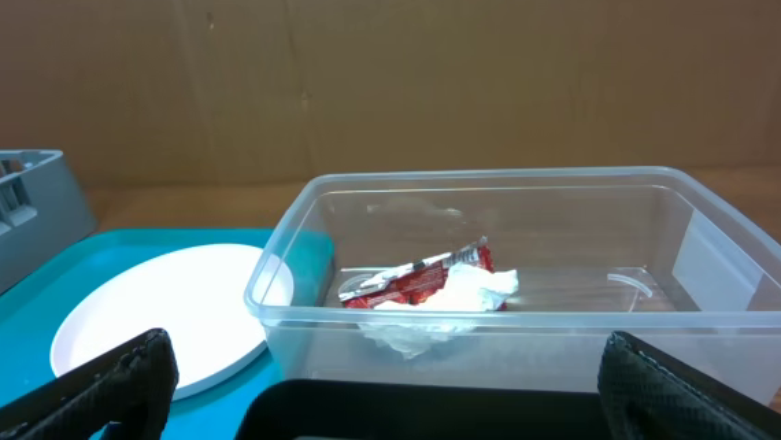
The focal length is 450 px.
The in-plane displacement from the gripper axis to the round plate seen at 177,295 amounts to 0.195 m to the left and 0.187 m down.
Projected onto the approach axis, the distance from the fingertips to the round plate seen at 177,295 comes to 0.260 m.
